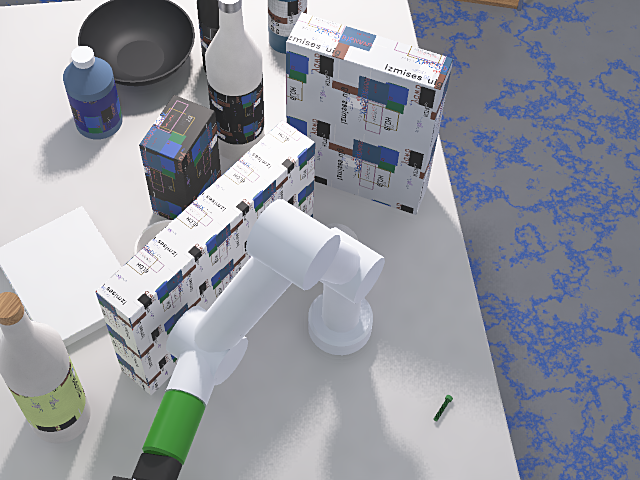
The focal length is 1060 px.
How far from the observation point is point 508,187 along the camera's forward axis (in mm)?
2467

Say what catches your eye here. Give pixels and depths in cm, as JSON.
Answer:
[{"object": "box", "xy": [180, 156], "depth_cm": 134.7}]

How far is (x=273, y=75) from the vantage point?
163.0 cm

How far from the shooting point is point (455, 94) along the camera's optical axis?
8.547 ft

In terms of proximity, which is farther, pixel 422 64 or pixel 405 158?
pixel 405 158

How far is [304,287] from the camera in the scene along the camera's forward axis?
1041 millimetres

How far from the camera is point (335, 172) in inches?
58.70

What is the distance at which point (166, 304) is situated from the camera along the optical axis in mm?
1225

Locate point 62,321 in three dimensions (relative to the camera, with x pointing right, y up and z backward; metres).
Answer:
(-0.336, -0.106, -1.382)

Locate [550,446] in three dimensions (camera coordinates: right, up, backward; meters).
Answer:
(0.467, -0.418, -2.144)

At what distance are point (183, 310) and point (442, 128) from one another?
1.401 metres

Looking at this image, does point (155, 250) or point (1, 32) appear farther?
point (1, 32)

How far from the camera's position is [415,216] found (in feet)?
4.935

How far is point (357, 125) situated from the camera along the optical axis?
4.535ft

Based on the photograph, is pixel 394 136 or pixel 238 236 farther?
pixel 394 136

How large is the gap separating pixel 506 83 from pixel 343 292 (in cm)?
151.6

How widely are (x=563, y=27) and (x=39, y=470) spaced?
75.46 inches

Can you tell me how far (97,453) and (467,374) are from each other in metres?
0.482
